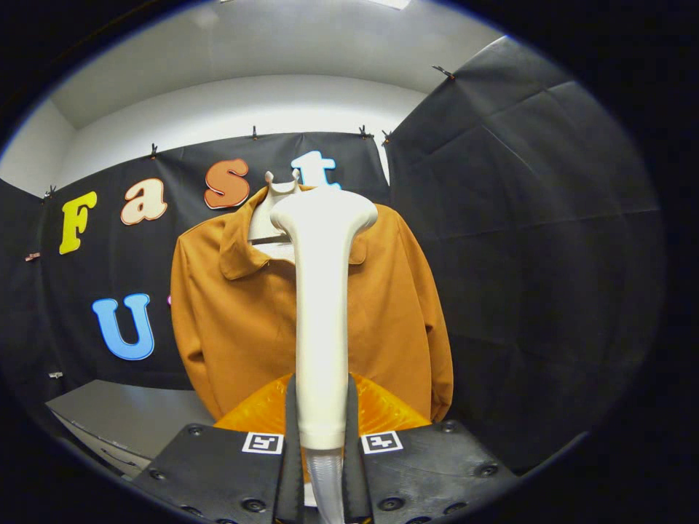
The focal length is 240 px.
Query: Quick check: how far is the orange-brown jacket at (231, 320) from the white garment steamer at (322, 306)?
Result: Somewhere around 10.0 inches.
Query: State how much farther from the camera the orange-brown jacket at (231, 320) is than the white garment steamer at (322, 306).
Result: My estimate is 7.2 inches.
Query: What's the distance to point (400, 426) from the camera position?
Result: Its depth is about 2.9 inches.
Query: Along the viewing direction, how far away is point (195, 294)?
Result: Point (195, 294) sits about 12.0 inches away.
